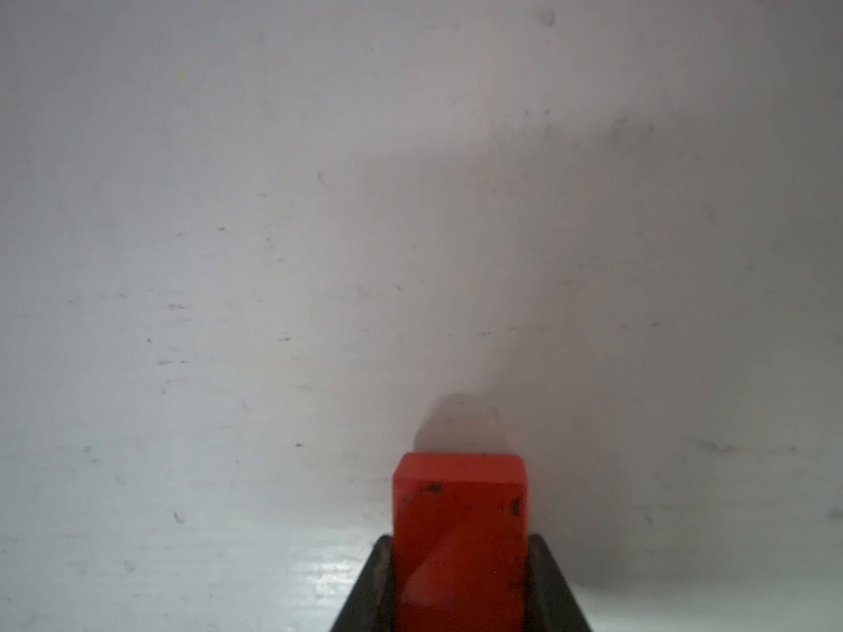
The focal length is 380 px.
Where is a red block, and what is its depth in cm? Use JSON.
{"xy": [458, 496], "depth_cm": 8.1}
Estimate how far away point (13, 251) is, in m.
0.108
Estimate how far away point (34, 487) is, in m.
0.115
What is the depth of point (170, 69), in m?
0.097
